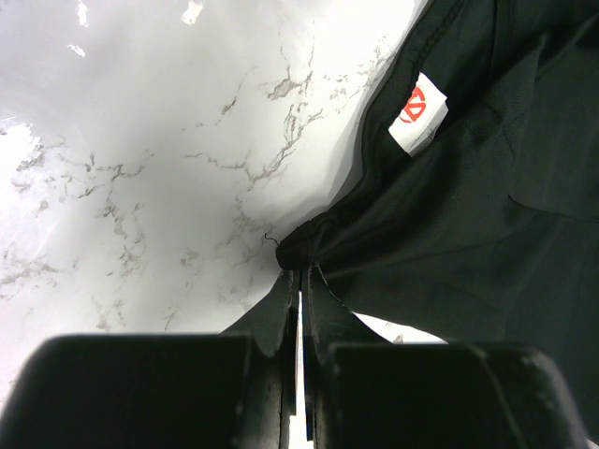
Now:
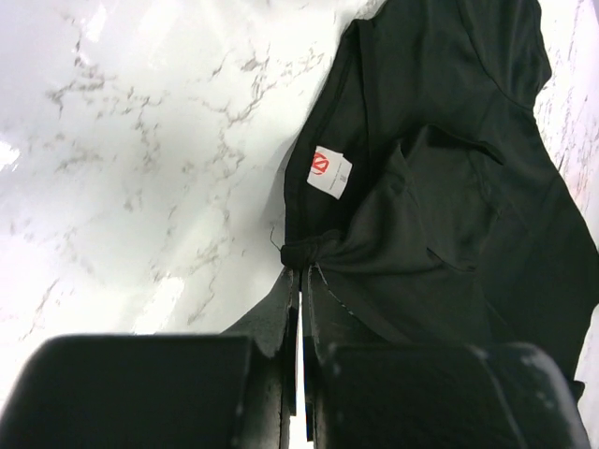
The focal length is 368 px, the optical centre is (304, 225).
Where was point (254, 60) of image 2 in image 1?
[287, 80]
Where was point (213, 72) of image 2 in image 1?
[224, 109]
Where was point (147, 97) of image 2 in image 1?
[118, 166]
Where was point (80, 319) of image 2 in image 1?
out of view
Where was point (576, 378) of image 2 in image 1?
out of view
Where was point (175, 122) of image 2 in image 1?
[166, 195]
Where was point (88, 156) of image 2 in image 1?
[33, 269]
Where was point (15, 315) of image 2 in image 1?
out of view
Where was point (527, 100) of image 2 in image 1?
out of view
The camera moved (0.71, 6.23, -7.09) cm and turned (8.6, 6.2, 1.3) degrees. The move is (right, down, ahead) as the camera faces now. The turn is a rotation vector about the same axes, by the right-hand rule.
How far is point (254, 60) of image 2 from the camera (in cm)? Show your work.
Same point in image 1: (287, 80)
Lens distortion: small
Without the rotation = (287, 80) rotated by (-8.6, -6.2, -1.3) degrees = (246, 140)
Shift in y = 140 − 60 = 80 px
Pixels from centre = 140 − 225 = -85 px
Depth = (focal length × move down − pixels from centre × move ahead) / shift = (368 × 6.23 − (-85) × (-7.09)) / 80 = (2292.64 − 602.65) / 80 = 1689.99 / 80 = 21.1 cm
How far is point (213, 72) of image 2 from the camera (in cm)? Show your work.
Same point in image 1: (224, 109)
Lens distortion: small
Without the rotation = (224, 109) rotated by (-8.6, -6.2, -1.3) degrees = (183, 167)
Shift in y = 167 − 72 = 95 px
Pixels from centre = 167 − 225 = -58 px
Depth = (focal length × move down − pixels from centre × move ahead) / shift = (368 × 6.23 − (-58) × (-7.09)) / 95 = (2292.64 − 411.22) / 95 = 1881.42 / 95 = 19.8 cm
